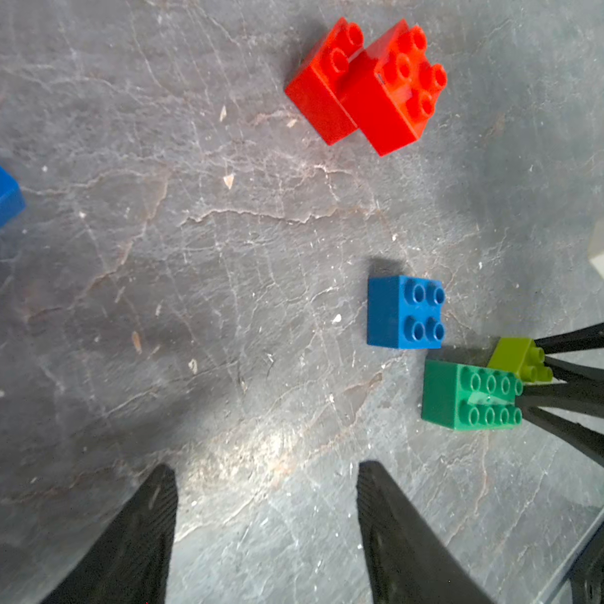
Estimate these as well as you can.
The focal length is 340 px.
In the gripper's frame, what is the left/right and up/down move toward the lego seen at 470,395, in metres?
right: 0.111 metres, down: 0.038 metres
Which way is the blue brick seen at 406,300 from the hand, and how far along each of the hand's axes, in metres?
right: 0.067 metres, up: 0.015 metres, forward: 0.076 metres
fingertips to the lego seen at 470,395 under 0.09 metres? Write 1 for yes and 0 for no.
0
